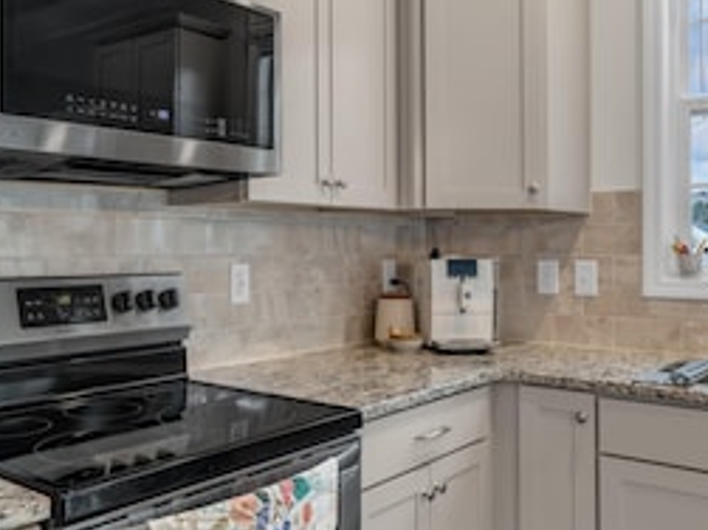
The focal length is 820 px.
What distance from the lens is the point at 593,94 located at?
2.90m

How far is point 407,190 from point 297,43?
0.61 meters

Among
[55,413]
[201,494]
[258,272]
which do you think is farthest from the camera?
[258,272]

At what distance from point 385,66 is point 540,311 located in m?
1.05

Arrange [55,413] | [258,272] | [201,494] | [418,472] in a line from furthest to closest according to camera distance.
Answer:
[258,272], [418,472], [55,413], [201,494]

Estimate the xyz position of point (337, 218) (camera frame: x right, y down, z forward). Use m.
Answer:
(-0.07, -0.16, 2.77)

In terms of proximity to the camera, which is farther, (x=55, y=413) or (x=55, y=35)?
(x=55, y=413)

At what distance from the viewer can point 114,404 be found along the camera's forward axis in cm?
182

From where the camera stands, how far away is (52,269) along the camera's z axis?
1.89 meters

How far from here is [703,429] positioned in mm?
2100

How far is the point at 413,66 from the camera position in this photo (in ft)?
8.54

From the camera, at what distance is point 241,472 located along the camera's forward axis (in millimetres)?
1464

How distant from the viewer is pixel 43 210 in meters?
1.88

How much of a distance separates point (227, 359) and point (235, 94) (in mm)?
857

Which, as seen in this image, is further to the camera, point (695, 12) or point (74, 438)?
point (695, 12)

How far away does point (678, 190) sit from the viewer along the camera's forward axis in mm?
2783

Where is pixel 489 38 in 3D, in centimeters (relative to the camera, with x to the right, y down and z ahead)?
(42, -73, 263)

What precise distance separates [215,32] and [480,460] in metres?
1.39

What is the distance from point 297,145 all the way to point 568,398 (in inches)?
40.2

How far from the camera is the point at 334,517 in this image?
1.68 meters

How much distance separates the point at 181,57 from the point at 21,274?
0.62 meters

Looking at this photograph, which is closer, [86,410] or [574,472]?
[86,410]

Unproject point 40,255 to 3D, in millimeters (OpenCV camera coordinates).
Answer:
(-741, -25, 1872)
